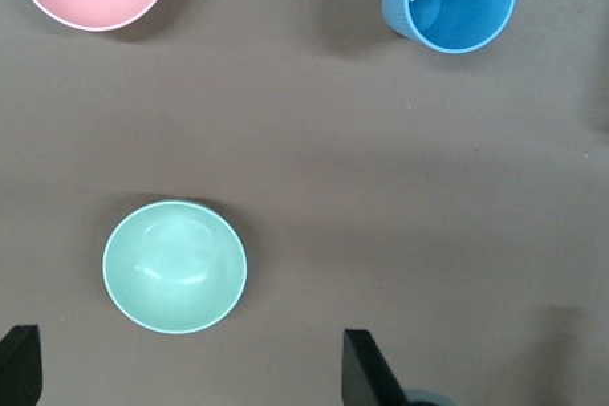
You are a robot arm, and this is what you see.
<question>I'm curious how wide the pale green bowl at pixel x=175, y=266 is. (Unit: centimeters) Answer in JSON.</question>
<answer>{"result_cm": 13.9}</answer>
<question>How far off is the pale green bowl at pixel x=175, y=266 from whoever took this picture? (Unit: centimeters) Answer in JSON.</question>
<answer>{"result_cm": 53.0}</answer>
